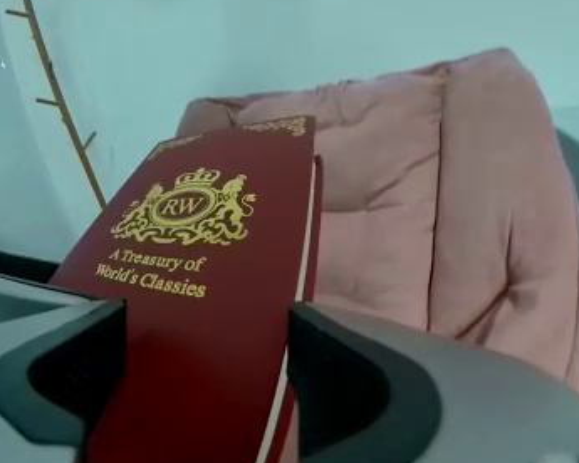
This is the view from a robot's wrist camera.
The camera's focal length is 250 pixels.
what depth is the bare branch-like coat stand at pixel 54,81 at
Report lengths in centimeters. No need to be exact. Return JSON.
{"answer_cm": 60}

What's the depth to the book at pixel 198,316? Report lengths in centimeters. No need to be exact. Return JSON.
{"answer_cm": 9}

For my depth test, please say which of point 368,119 and point 234,193 is the farther object. Return JSON.
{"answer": "point 368,119"}

So is point 230,56 further from the camera than 30 cm, would you say? Return JSON.
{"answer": true}

Need depth of point 57,121 from the camera. Report lengths in centimeters. No need to be exact. Return JSON.
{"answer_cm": 82}

Give me the range from the camera to point 242,344. Report lengths in centimeters. No need to be exact. Return JSON.
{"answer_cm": 9}

